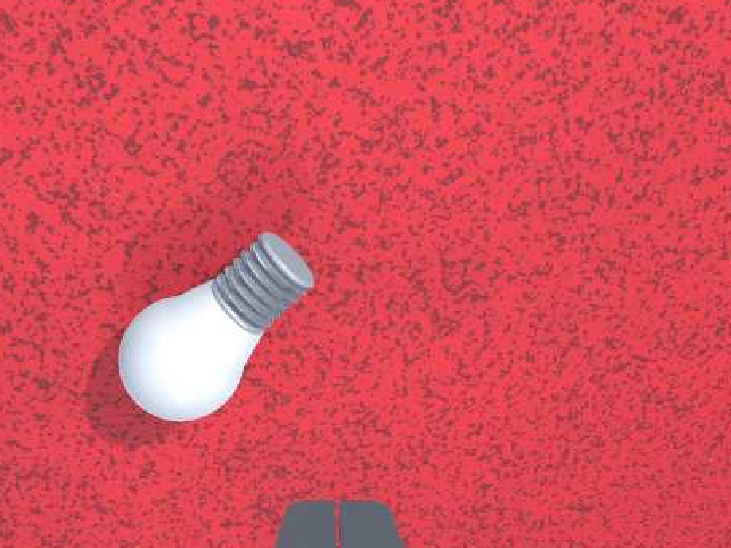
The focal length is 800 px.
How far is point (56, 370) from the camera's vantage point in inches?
7.70

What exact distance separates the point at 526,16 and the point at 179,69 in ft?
0.25

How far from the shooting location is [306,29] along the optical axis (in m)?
0.17

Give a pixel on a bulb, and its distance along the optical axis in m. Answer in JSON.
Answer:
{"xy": [209, 332], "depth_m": 0.172}

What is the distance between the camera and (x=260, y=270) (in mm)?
173

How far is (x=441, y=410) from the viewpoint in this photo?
8.85 inches

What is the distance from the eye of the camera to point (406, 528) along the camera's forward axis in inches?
9.60

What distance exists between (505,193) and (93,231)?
9.9 centimetres

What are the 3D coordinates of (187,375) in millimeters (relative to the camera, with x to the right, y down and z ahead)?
(-38, 22, 170)

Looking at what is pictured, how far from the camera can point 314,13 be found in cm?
16.7

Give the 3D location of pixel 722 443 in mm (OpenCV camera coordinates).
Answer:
(109, 52, 251)

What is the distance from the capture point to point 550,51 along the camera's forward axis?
0.596ft

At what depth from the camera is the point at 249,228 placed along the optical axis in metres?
0.19

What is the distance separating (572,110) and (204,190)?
0.09 meters
